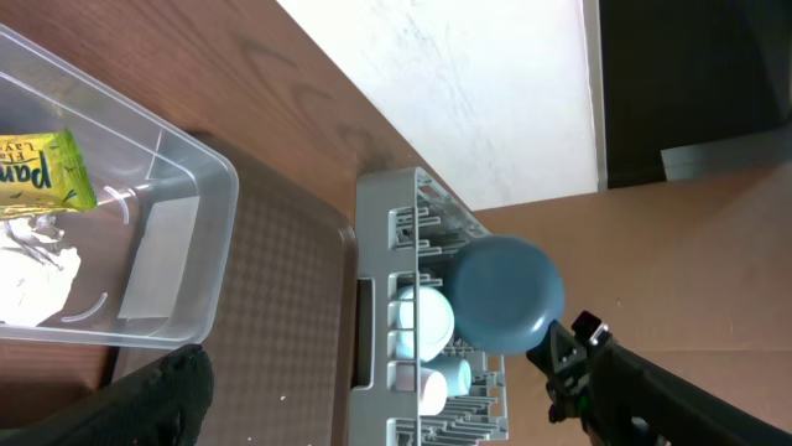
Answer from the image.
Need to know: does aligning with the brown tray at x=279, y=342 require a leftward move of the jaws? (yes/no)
Yes
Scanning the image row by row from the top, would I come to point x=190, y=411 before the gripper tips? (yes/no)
No
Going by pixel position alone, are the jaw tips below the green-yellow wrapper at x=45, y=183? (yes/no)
Yes
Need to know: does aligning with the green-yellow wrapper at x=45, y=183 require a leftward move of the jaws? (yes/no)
Yes
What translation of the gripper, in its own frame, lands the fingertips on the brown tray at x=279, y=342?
0.132 m to the left, 0.238 m down and 0.267 m forward
